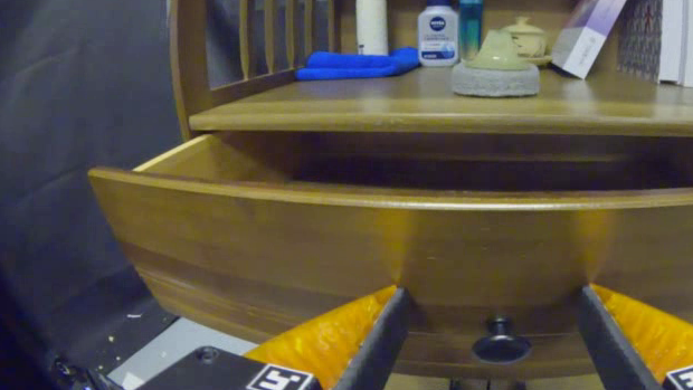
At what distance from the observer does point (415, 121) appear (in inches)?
8.63

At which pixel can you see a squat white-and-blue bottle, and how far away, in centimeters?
(437, 28), 44.7 centimeters

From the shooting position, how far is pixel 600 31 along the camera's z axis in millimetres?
273

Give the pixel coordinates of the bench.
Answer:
[391, 105]

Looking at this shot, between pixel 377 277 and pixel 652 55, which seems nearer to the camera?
pixel 377 277

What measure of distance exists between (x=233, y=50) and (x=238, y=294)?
3.407 feet

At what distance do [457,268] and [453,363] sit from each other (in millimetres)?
81

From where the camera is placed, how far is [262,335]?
218 millimetres

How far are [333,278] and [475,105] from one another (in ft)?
0.530

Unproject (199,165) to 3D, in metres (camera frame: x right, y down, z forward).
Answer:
(-0.135, -0.023, 0.301)

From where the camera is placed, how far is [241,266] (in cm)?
18.3

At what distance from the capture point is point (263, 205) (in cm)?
15.4

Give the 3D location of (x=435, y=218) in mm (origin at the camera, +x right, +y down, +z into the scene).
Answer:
(31, 10, 126)

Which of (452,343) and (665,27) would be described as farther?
(665,27)

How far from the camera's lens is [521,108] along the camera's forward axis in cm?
20.9

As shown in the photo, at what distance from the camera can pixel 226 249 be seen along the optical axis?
181 millimetres

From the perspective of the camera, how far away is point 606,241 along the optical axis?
10.6 cm

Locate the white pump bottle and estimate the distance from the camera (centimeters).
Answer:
(371, 6), 44.1 centimeters

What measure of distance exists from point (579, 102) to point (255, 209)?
235mm

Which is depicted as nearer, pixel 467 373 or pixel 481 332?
pixel 481 332

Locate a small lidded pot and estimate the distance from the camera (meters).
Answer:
[527,37], 0.372 meters
